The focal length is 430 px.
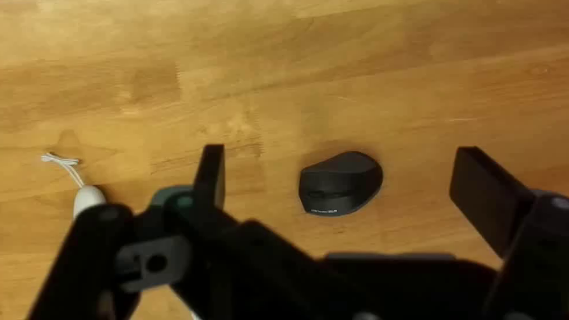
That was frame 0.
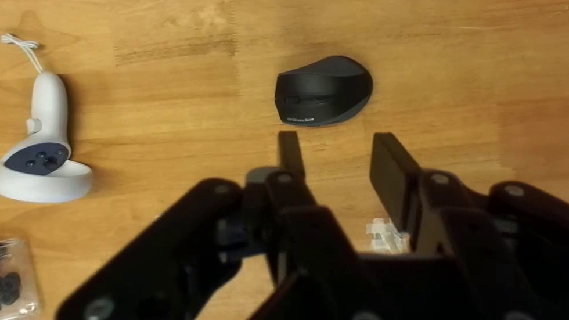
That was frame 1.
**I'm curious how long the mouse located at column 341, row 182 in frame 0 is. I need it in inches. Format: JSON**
{"result_in": 4.0}

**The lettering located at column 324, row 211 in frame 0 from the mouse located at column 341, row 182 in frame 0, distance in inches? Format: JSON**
{"result_in": 1.6}

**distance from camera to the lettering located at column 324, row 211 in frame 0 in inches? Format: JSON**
{"result_in": 19.6}

